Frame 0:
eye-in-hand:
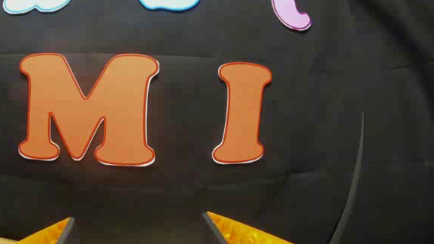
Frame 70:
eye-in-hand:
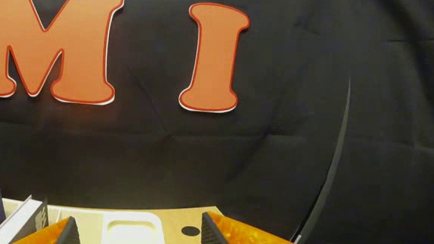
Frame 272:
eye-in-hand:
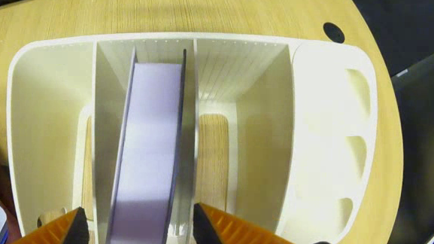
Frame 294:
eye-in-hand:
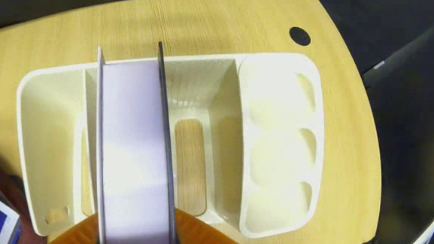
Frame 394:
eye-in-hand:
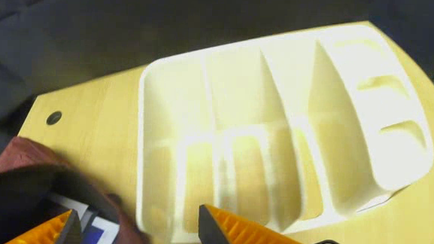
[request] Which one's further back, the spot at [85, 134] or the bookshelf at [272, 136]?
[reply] spot at [85, 134]
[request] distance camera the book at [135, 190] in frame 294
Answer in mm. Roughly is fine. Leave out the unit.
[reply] 113
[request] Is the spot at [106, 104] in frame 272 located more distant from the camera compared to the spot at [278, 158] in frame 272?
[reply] no
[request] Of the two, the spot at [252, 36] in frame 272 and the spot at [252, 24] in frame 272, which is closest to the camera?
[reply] spot at [252, 36] in frame 272
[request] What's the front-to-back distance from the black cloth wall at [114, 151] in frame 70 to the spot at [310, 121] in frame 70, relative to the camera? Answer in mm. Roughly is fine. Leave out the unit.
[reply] 205
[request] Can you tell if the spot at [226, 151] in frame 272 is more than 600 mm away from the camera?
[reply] no
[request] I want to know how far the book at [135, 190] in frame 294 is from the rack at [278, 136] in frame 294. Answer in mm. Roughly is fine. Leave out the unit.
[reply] 196
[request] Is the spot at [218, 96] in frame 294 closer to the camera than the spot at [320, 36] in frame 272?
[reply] yes
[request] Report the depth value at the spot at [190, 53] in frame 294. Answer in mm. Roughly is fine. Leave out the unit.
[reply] 467
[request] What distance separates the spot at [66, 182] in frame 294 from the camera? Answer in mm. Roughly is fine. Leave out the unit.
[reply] 322
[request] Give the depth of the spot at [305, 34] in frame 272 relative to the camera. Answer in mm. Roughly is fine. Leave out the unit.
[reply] 450
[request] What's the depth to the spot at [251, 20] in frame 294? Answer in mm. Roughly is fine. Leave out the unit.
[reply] 518
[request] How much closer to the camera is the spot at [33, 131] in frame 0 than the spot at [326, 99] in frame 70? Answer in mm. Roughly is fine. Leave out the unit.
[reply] 286
